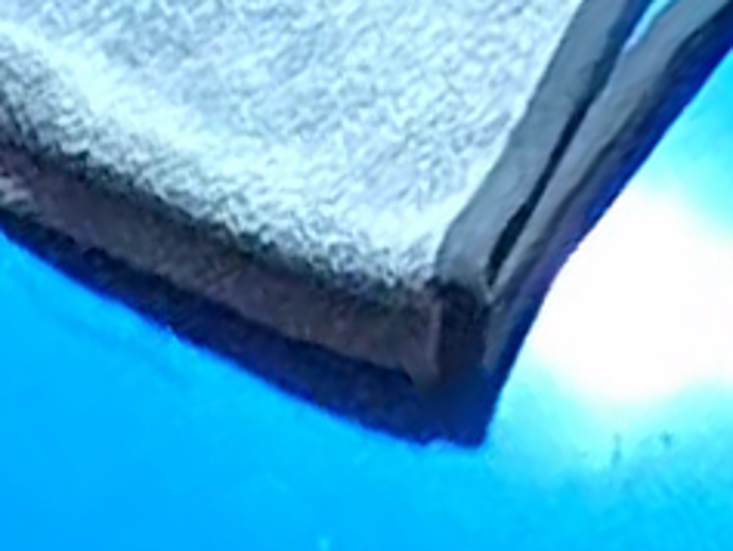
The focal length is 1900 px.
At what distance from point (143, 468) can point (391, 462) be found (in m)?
0.044

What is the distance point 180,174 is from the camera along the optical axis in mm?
337

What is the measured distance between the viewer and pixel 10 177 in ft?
1.186

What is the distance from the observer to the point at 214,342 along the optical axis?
13.44 inches

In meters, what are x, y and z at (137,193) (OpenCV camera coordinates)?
(-0.041, -0.015, 0.342)

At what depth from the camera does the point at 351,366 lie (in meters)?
0.333

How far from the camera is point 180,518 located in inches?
13.07

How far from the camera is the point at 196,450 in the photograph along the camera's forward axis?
1.102 ft

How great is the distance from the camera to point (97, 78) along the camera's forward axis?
36.0cm

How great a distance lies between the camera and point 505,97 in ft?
1.137

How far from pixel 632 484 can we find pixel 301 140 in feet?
0.279

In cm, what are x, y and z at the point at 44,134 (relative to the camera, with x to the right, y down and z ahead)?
(-6.0, -2.6, 35.3)

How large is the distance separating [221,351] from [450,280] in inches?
1.81

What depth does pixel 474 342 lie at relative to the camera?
328 mm

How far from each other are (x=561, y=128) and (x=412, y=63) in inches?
1.23

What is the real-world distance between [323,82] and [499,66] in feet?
0.109

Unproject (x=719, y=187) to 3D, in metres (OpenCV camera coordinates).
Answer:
(0.066, -0.016, 0.352)

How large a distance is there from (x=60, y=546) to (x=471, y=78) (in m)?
0.112
